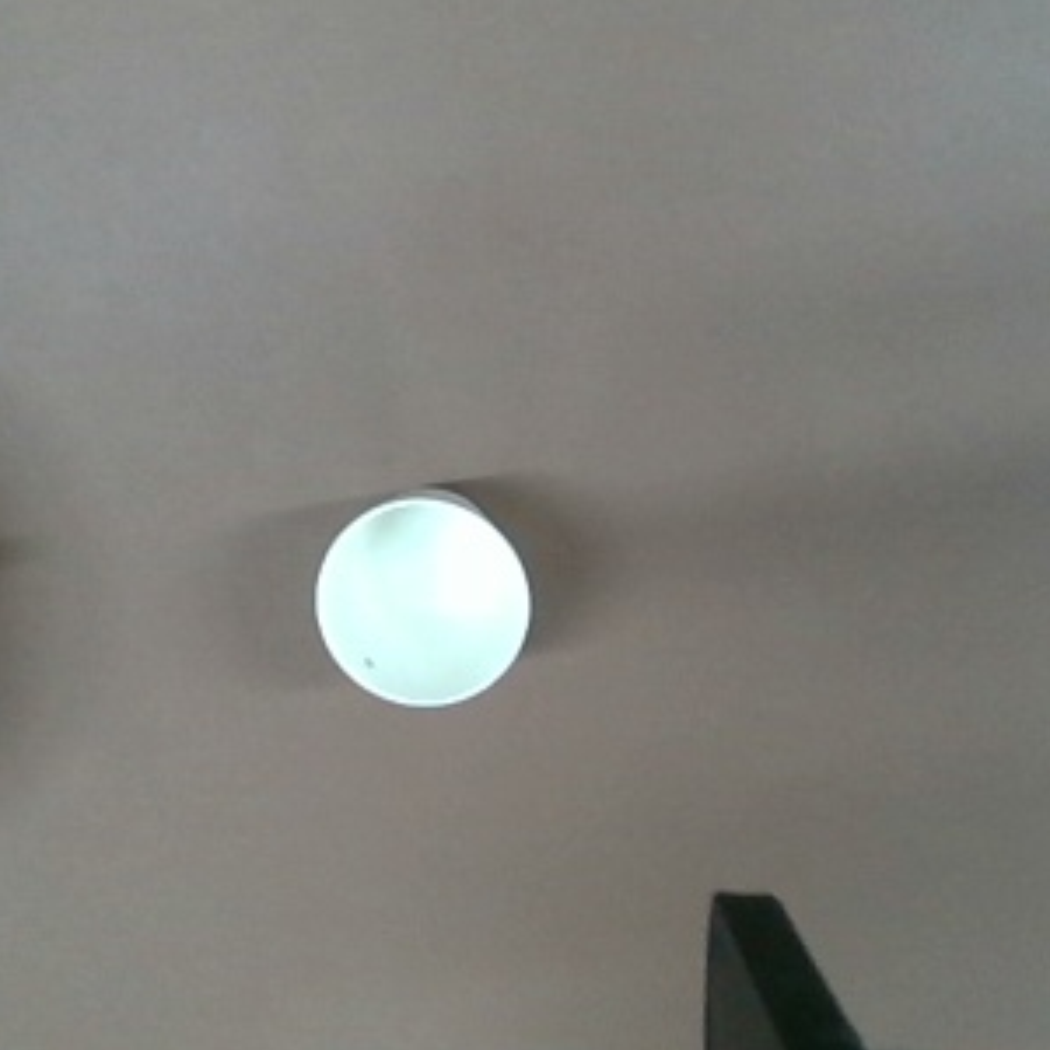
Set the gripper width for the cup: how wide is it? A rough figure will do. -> About 80 mm.
